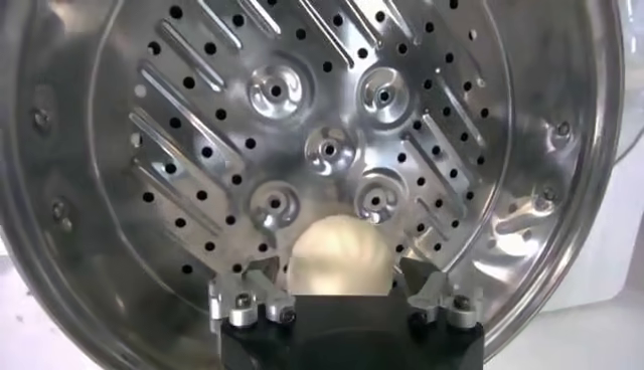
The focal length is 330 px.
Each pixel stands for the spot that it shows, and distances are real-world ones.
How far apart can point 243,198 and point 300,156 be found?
1.92 inches

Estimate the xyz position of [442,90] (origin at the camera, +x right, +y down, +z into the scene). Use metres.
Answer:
(0.084, -0.071, 0.241)

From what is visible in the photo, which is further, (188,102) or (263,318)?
(188,102)

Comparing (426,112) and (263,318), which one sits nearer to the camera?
(263,318)

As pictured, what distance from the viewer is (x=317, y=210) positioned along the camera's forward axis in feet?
0.794

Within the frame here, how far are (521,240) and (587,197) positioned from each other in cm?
4.9

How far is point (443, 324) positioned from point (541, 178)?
14.7 centimetres

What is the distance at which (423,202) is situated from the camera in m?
0.258

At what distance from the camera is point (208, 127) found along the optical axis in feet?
0.695

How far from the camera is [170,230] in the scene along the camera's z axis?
0.219m

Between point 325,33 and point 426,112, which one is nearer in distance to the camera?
point 325,33

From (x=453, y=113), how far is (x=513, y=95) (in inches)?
1.77

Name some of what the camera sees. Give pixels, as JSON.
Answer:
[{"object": "baozi", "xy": [339, 258]}]

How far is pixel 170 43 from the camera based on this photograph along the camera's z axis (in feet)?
0.637

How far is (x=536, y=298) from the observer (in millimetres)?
218

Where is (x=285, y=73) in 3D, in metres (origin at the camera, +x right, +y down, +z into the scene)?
(-0.026, -0.073, 0.213)

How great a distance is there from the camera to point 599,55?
18.5cm

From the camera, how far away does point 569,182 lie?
217 millimetres
